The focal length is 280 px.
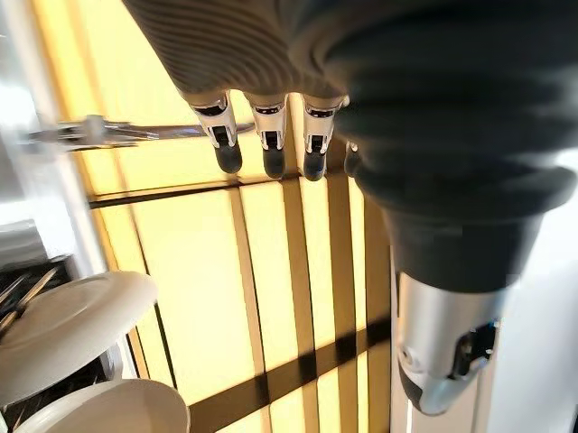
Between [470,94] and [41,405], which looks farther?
[41,405]

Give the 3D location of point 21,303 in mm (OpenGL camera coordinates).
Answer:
(-291, -74, -302)

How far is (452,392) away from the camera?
0.267 feet

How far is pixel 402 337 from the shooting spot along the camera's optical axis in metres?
0.080

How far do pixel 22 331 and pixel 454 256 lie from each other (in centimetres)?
35.0

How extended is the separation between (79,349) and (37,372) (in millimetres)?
28

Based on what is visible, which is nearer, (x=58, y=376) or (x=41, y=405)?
(x=58, y=376)

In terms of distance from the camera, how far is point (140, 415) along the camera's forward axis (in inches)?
14.46

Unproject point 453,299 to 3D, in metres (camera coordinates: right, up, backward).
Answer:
(0.037, -0.015, -0.065)

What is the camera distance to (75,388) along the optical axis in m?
0.382

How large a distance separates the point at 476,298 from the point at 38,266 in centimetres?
48.8

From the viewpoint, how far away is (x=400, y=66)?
50 millimetres

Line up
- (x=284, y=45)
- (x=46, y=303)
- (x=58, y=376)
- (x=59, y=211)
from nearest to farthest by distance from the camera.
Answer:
(x=284, y=45), (x=58, y=376), (x=46, y=303), (x=59, y=211)

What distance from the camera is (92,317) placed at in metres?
0.259

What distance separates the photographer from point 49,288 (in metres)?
0.379

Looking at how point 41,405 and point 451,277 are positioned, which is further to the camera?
point 41,405

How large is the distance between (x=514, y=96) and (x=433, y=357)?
2.48 inches

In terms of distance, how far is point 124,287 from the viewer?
1.000ft

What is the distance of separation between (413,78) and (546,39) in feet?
0.060

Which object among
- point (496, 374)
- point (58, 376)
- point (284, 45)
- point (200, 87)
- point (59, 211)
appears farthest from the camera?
point (496, 374)

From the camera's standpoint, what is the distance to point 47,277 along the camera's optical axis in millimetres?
371

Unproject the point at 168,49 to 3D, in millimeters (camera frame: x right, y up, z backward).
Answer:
(-33, 49, -75)

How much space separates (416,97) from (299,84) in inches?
1.69
